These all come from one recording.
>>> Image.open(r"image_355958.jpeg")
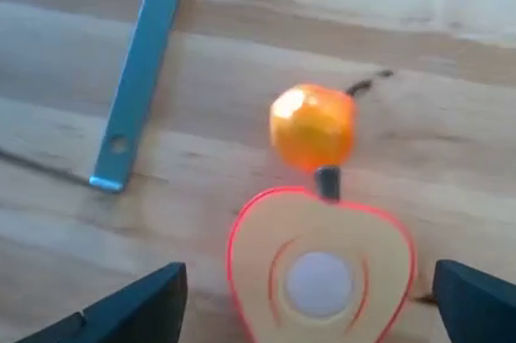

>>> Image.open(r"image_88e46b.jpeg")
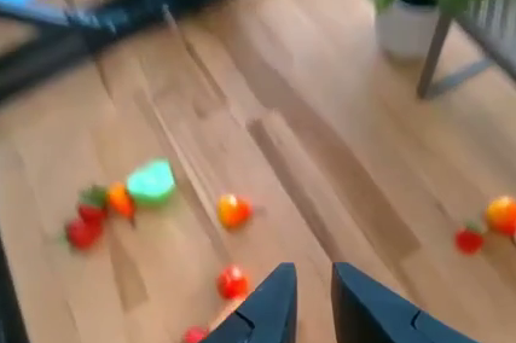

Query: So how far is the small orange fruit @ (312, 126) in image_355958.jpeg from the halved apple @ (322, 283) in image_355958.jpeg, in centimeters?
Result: 5.1 cm.
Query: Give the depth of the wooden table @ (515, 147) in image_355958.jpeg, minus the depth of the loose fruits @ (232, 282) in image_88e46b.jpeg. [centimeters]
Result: -23.4 cm.
